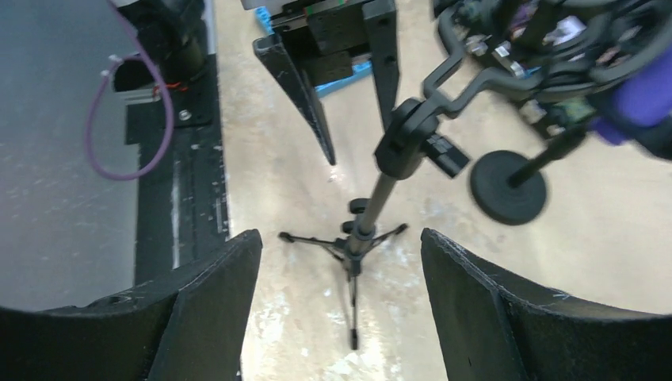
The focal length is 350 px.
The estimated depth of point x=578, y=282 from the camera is 43.8 cm.
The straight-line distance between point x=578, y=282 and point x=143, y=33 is 61.8 cm.
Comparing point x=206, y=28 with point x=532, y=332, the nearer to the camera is point x=532, y=332.
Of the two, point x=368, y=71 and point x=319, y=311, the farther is point x=368, y=71.
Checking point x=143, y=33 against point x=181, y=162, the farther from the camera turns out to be point x=181, y=162.
